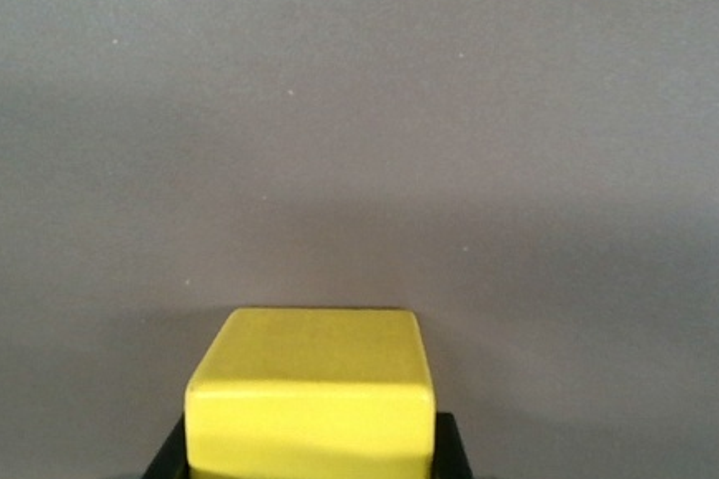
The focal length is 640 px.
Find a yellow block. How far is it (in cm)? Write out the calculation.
Location: (306, 402)
Endpoints: (189, 455), (432, 455)
Apparent size = 432 - 189 = 243 px
Physical size ≈ 4.8 cm
Distance = focal length × physical size / apparent size = 640 × 4.8 / 243 = 12.6 cm
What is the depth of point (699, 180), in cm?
16.1
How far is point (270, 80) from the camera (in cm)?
15.8
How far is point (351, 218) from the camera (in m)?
0.164
